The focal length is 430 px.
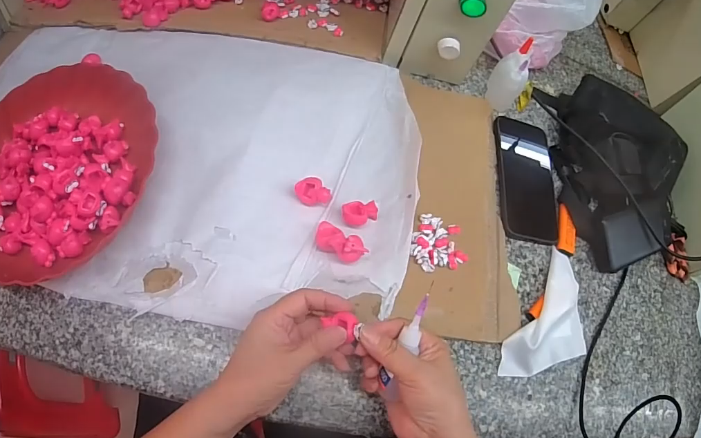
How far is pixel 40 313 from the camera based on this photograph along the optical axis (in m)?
0.331

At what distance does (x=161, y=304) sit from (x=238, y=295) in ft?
0.241

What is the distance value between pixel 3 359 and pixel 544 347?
828 mm

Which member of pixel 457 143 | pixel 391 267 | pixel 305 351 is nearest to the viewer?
pixel 305 351

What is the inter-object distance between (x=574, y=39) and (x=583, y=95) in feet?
0.730

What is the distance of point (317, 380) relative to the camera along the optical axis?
36.3 cm

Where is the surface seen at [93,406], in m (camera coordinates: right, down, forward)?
(-0.660, 0.462, 0.859)

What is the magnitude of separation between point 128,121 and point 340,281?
297 millimetres

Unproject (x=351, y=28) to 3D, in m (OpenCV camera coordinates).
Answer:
(0.003, -0.248, 0.511)

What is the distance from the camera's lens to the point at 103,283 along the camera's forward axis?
1.131ft

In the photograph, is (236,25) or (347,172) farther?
(236,25)

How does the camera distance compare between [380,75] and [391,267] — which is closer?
[391,267]

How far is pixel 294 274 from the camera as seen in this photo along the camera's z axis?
15.00 inches

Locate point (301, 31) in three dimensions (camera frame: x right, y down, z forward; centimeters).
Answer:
(-5.8, -23.5, 49.1)

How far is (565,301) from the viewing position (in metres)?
0.431

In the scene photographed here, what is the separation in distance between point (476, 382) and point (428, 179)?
0.220m

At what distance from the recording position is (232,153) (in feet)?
1.344

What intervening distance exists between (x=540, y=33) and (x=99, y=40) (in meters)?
0.616

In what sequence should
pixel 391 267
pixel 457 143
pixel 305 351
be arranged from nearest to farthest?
pixel 305 351
pixel 391 267
pixel 457 143

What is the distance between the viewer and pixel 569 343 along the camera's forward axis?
42.4cm

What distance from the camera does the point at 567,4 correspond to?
543mm

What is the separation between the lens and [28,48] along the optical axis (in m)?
0.430
